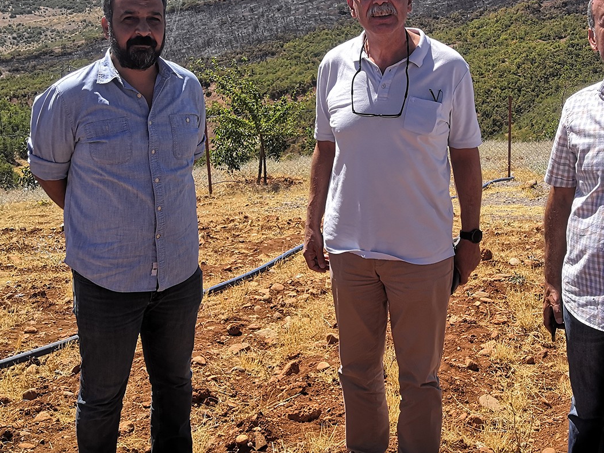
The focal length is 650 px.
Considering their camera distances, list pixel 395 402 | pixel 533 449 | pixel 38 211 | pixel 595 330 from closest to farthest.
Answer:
pixel 595 330
pixel 533 449
pixel 395 402
pixel 38 211

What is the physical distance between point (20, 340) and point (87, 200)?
2804mm

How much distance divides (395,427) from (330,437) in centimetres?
39

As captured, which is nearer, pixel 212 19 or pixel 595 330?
pixel 595 330

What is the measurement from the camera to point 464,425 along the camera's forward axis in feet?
10.5

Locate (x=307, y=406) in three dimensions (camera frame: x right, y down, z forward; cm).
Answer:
(3, 93, 342)

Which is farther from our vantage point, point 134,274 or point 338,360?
point 338,360

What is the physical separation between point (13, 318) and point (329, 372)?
102 inches

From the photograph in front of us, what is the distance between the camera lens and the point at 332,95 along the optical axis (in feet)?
7.66

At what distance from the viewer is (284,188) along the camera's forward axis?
39.5 feet

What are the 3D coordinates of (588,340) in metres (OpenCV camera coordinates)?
(0.91, 0.36, 1.99)

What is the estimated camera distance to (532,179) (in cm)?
1148

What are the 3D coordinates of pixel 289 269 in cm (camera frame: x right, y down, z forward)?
(-10, 38, 595)

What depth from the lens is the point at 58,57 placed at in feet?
178

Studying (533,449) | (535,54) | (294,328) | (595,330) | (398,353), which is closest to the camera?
(595,330)

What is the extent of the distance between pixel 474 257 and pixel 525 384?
1496 mm

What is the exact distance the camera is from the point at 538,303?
4.62 metres

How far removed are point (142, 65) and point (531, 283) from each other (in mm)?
3860

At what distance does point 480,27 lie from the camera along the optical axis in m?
43.9

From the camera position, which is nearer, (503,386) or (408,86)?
(408,86)

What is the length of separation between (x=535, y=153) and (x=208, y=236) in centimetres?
1122

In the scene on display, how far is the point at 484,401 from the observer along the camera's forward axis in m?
3.38

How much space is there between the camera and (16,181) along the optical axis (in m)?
19.1
